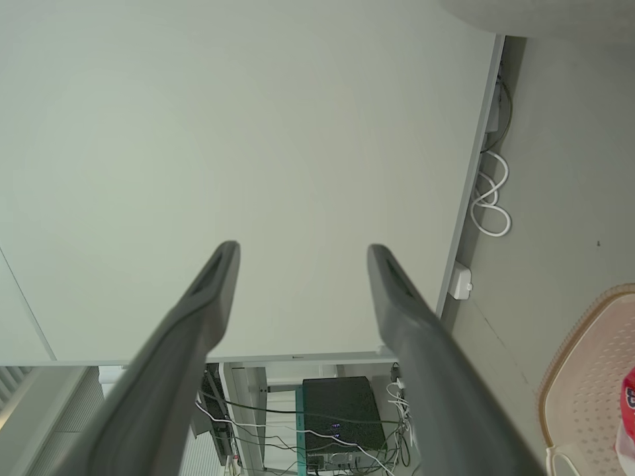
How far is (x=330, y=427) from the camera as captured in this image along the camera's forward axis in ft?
5.800

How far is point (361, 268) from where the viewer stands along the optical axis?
0.875m

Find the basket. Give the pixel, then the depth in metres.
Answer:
(593, 357), 0.407 metres

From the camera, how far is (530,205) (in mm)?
677

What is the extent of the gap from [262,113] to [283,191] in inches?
6.92

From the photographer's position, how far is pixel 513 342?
74.7 cm

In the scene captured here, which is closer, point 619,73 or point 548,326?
point 619,73

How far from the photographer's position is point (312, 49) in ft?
2.009

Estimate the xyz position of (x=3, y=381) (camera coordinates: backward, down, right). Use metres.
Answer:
(-2.331, 1.122, -2.450)

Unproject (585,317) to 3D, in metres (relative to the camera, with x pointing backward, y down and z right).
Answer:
(-0.367, 0.090, 0.305)

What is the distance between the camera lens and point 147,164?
27.01 inches

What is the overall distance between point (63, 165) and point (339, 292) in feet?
2.380

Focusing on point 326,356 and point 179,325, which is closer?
point 179,325

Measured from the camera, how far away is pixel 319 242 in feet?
2.699

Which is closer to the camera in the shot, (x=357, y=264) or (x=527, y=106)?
(x=527, y=106)

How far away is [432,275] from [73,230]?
3.041 feet

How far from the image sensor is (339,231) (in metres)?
0.812

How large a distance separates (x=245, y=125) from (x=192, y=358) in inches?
26.20
